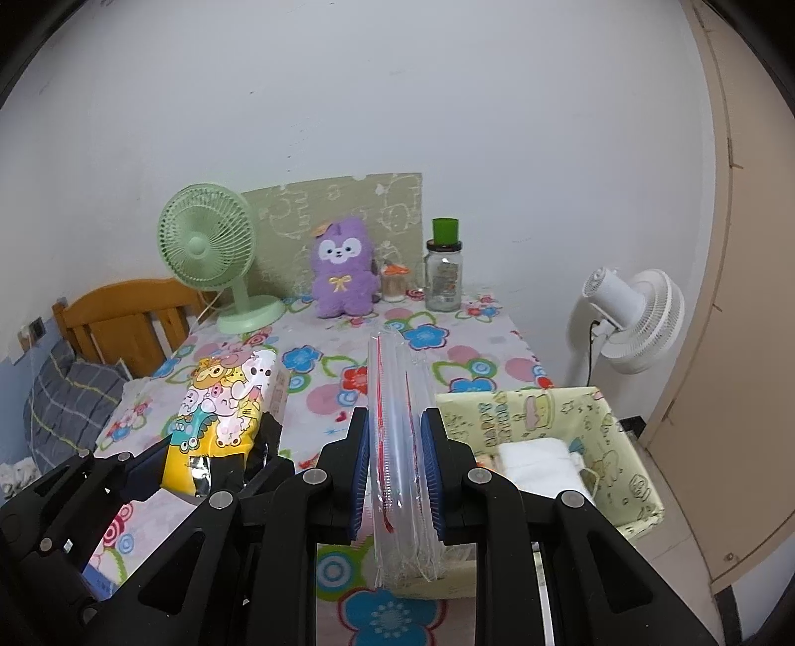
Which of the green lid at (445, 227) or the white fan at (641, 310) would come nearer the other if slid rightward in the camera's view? The green lid
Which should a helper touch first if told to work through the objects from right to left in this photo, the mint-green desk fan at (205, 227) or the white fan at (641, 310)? The white fan
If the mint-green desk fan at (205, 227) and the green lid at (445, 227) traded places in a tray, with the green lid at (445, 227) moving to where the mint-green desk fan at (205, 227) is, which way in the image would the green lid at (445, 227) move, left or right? Left
